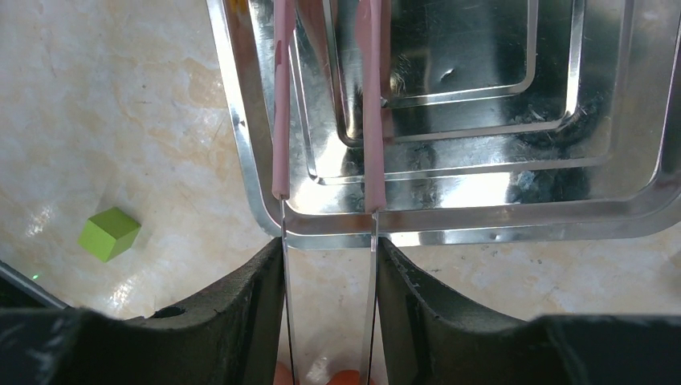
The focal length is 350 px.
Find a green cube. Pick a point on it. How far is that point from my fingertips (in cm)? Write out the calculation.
Where the fingertips would meet: at (331, 242), depth ≈ 14.9 cm
Green cube: at (108, 233), depth ≈ 24.0 cm
Forward = object depth - fingertip depth = 24.0 - 14.9 = 9.1 cm
Right of the fingertips ≈ -15.8 cm
Down from the fingertips ≈ 0.6 cm
Straight-line distance = sqrt(forward^2 + right^2 + down^2) = sqrt(9.1^2 + (-15.8)^2 + 0.6^2) = 18.2 cm
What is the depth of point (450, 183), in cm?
21.2
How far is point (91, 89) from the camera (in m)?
0.234
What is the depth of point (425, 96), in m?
0.199
